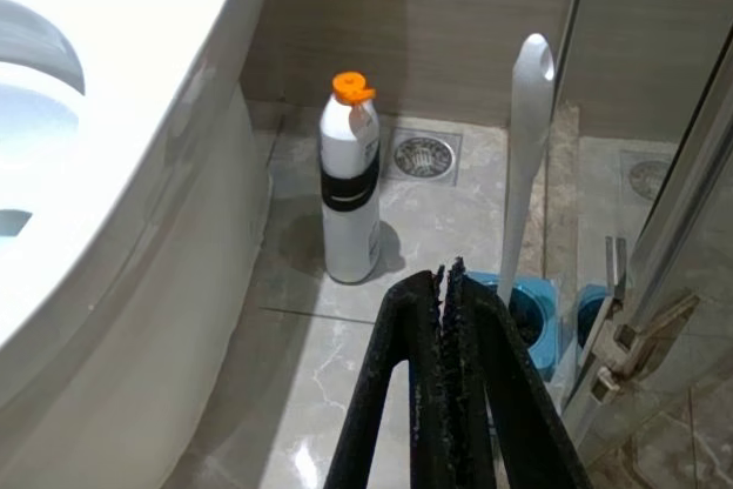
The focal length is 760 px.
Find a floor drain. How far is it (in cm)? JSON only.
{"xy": [421, 155], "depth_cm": 103.5}
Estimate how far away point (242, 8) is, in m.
0.587
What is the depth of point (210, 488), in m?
0.778
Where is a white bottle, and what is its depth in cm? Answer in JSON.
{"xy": [347, 124], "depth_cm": 73.4}
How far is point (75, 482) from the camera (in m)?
0.669
